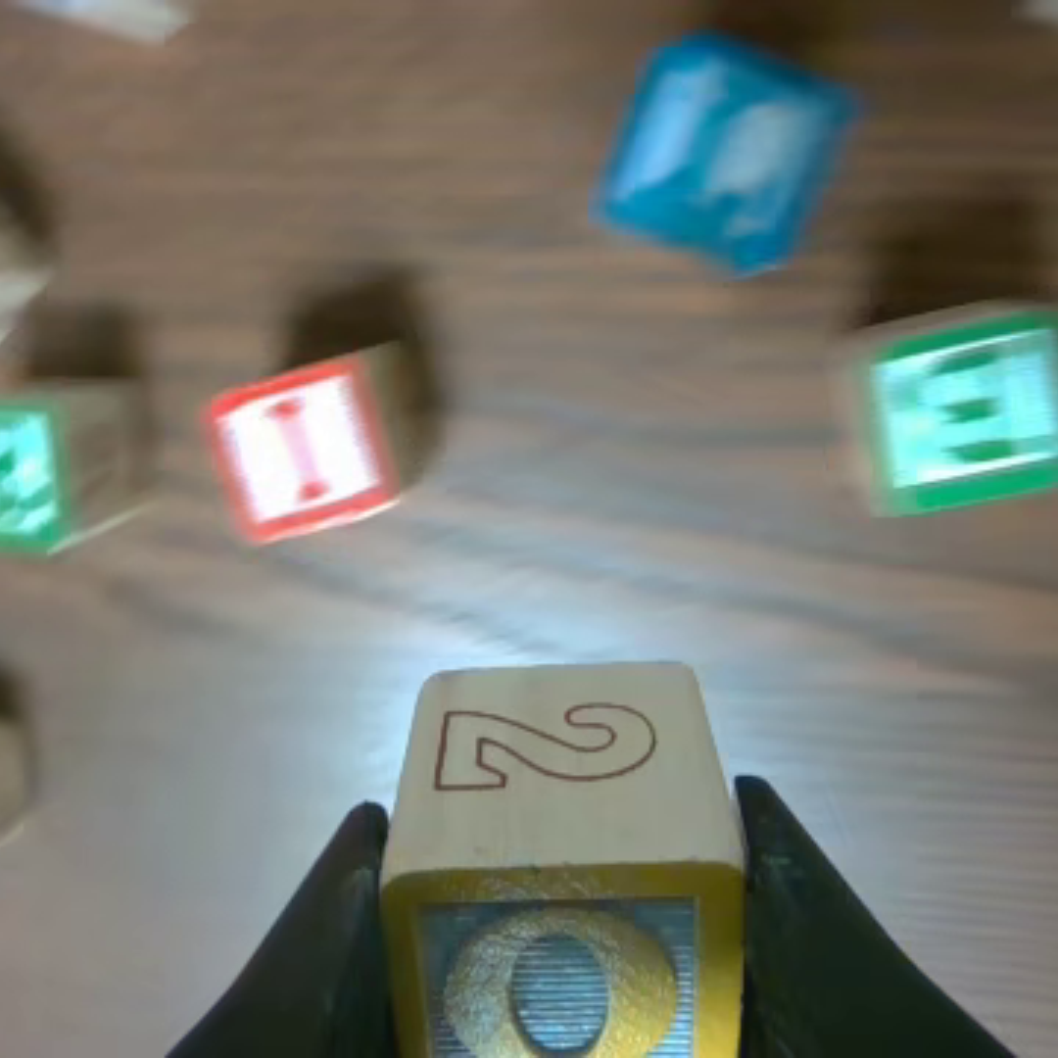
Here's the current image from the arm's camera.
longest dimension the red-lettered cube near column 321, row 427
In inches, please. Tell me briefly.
My estimate is 1.7 inches.

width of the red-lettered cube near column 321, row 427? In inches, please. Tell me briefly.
1.2 inches, roughly.

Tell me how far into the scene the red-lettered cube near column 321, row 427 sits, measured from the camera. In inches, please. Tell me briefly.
Somewhere near 7.1 inches.

